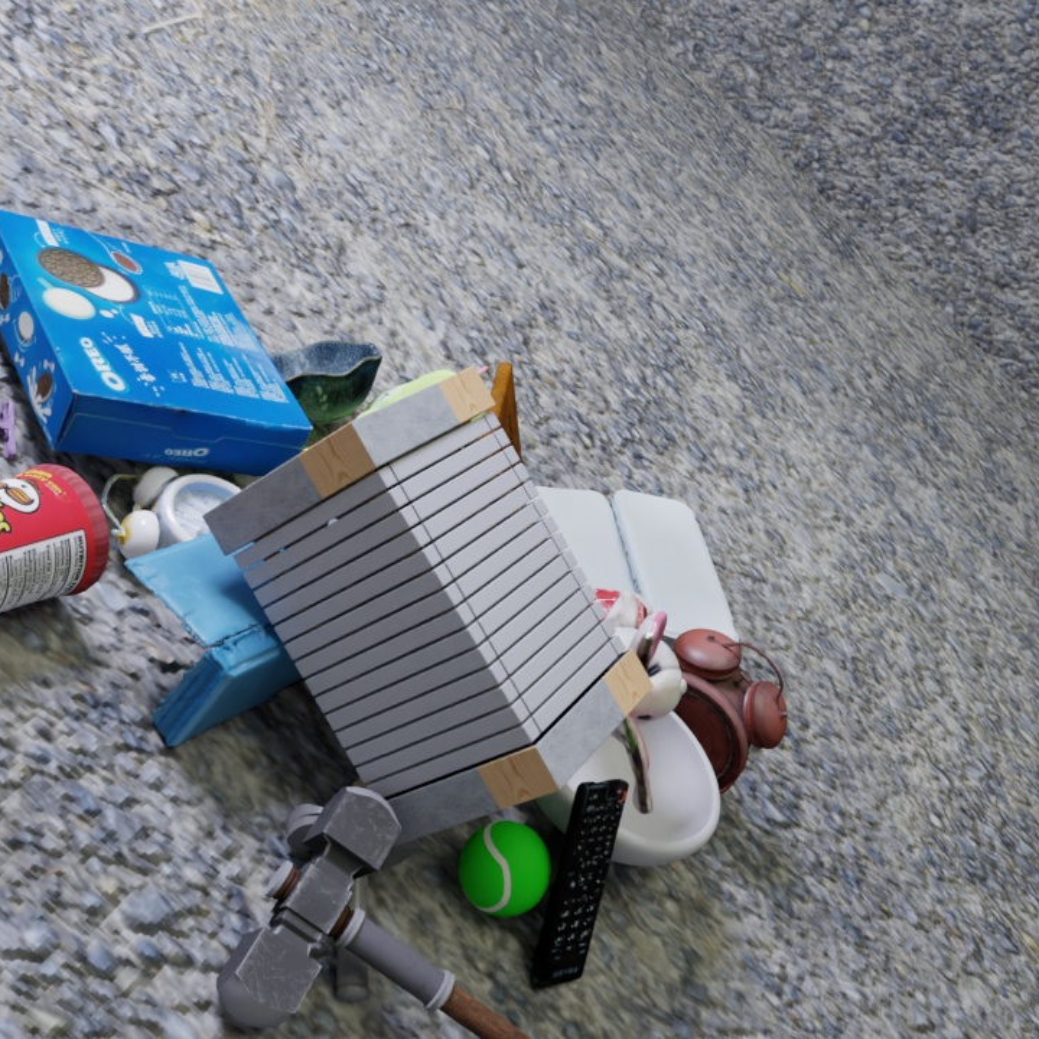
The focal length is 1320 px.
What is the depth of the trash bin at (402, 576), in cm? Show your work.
Endpoints: (357, 418), (535, 799)
Physical span: about 27.4 cm
Span in the image = sqrt((535 - 357)^2 + (799 - 418)^2) = 421 px
Depth = focal length * physical span / span in the image = 1320 * 27.4 / 421 = 85.9 cm
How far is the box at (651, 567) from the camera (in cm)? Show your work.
Endpoints: (538, 489), (737, 637)
Physical span: about 23.3 cm
Span in the image = sqrt((737 - 538)^2 + (637 - 489)^2) = 248 px
Depth = focal length * physical span / span in the image = 1320 * 23.3 / 248 = 124.0 cm
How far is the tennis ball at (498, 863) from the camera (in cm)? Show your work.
Endpoints: (504, 820), (504, 918)
Physical span: about 6.8 cm
Span in the image = 918 - 820 = 98 px
Depth = focal length * physical span / span in the image = 1320 * 6.8 / 98 = 91.6 cm
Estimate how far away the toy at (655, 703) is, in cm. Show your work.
Endpoints: (613, 589), (651, 812)
Physical span: about 17.0 cm
Span in the image = sqrt((651 - 613)^2 + (812 - 589)^2) = 226 px
Depth = focal length * physical span / span in the image = 1320 * 17.0 / 226 = 99.3 cm
